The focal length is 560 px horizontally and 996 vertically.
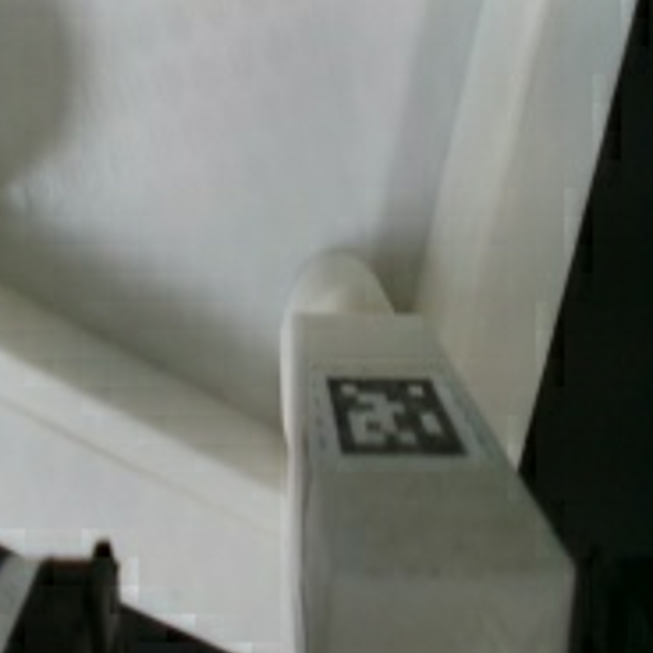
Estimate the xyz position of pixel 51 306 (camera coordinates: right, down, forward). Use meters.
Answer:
(-0.072, -0.003, 0.146)

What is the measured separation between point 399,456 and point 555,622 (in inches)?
0.95

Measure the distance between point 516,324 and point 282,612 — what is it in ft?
0.232

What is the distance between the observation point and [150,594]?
0.137 metres

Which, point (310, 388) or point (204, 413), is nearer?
point (310, 388)

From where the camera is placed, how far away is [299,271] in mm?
153

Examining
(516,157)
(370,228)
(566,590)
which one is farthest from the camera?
(370,228)

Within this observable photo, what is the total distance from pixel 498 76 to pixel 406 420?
6.6 centimetres

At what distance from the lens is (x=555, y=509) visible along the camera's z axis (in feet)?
0.579

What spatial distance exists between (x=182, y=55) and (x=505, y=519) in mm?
106

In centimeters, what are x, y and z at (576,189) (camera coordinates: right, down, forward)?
(6.0, -1.8, 13.5)

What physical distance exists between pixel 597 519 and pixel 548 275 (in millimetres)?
66

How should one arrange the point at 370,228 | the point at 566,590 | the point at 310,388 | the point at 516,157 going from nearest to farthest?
the point at 566,590 < the point at 310,388 < the point at 516,157 < the point at 370,228

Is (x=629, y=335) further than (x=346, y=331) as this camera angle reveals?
Yes

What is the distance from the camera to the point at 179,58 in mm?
142

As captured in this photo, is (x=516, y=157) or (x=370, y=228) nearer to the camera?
(x=516, y=157)

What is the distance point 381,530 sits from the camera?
71mm

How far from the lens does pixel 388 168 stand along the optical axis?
0.153 meters

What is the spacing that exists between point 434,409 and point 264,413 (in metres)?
0.073

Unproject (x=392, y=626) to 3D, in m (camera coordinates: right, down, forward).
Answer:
(0.008, 0.020, 0.067)

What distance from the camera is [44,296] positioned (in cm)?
14.6

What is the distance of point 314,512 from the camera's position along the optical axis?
7.8cm

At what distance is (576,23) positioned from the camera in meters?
0.129
